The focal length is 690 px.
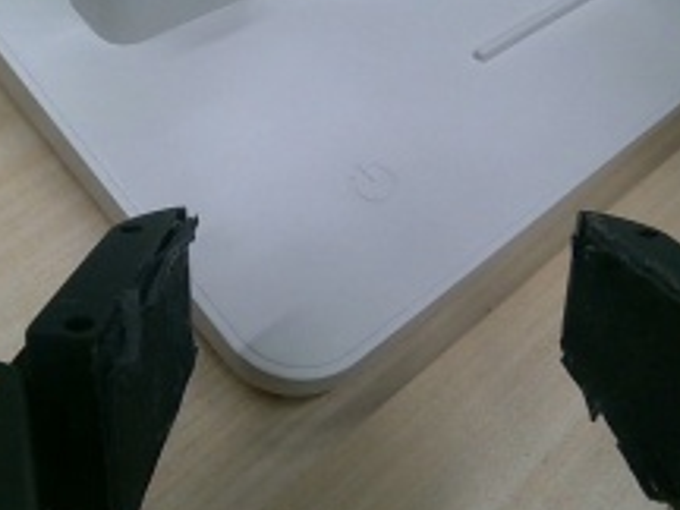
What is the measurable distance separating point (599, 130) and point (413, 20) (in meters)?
0.05

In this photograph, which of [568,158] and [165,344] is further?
[568,158]

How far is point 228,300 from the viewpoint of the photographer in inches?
4.86

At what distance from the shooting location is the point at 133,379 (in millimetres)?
74

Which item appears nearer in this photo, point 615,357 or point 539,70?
point 615,357

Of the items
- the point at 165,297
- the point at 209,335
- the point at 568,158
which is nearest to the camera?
the point at 165,297

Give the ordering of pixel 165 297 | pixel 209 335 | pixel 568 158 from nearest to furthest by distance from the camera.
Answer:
pixel 165 297
pixel 209 335
pixel 568 158

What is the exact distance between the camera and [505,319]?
14.4 cm

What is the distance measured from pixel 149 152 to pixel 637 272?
0.309 ft

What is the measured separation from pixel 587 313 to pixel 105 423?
2.47 inches

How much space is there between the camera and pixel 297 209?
135 millimetres

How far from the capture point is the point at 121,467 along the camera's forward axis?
0.07 m

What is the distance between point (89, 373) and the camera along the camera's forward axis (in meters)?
0.07

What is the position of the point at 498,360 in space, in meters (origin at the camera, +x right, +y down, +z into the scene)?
(0.032, 0.021, 0.139)

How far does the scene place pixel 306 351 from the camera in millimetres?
121

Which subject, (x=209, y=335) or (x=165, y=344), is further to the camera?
(x=209, y=335)

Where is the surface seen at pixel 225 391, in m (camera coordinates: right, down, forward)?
(-0.021, 0.025, 0.127)

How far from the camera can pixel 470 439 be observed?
129mm

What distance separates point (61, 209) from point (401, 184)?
7.1cm

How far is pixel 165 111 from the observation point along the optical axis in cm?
14.2

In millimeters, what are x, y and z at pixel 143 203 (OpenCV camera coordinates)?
(-38, -10, 131)

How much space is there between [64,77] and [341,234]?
0.07m

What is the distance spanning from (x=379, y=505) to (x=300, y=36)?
0.10 m
